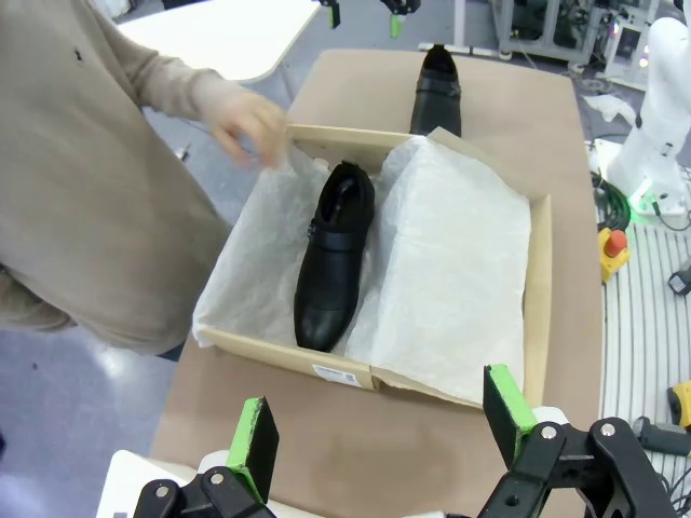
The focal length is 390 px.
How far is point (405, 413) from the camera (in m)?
0.47
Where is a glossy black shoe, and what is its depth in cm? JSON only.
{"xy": [327, 291], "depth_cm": 49.8}
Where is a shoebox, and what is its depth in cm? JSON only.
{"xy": [363, 148], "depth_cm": 57.6}
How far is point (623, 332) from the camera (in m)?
0.59
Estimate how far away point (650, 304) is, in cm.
60.8
